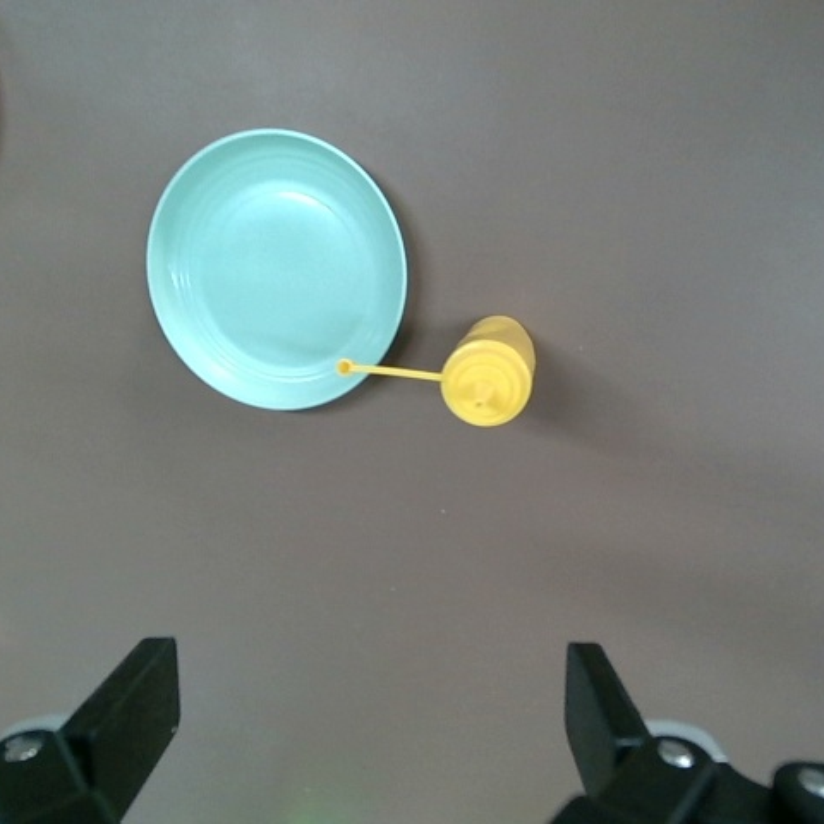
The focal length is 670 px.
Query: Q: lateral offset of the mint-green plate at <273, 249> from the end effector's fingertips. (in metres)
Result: 0.097m to the left
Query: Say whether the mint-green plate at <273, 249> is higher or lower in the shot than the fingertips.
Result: higher
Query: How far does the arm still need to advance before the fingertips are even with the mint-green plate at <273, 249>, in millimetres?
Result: ~353mm
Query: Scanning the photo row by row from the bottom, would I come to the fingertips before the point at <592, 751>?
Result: no
